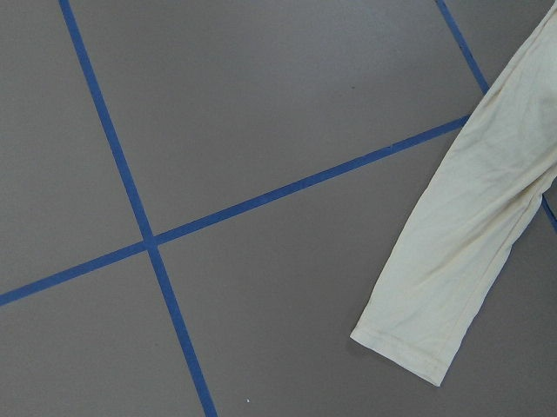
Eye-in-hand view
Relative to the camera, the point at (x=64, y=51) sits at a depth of 0.426m.
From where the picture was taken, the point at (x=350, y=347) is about 0.392m away.
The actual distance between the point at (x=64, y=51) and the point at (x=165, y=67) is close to 0.107m.
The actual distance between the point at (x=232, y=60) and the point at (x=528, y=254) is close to 0.376m.
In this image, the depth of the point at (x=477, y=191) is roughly 0.430m.
